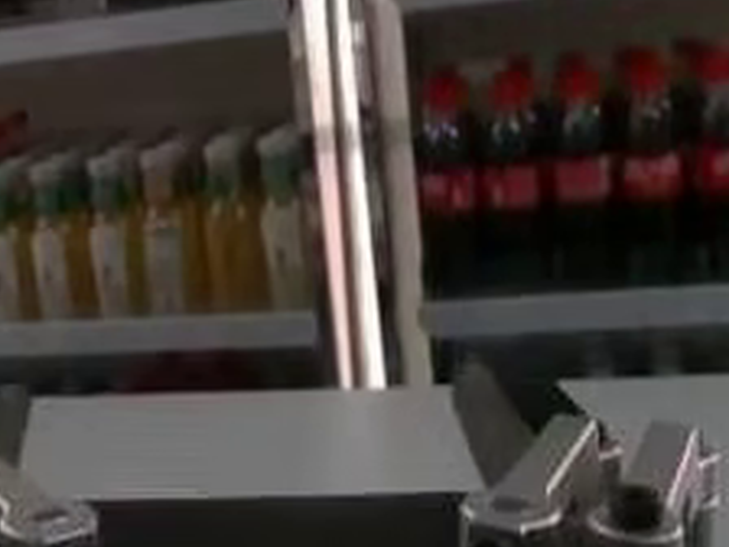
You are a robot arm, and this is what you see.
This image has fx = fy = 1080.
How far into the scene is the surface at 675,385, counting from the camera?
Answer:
Roughly 66.6 cm
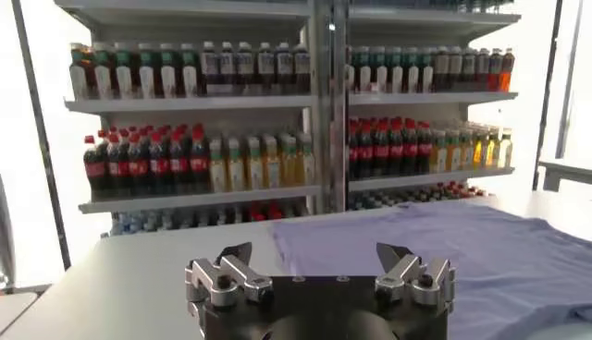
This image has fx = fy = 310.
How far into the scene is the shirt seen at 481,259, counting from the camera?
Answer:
Roughly 45.2 cm
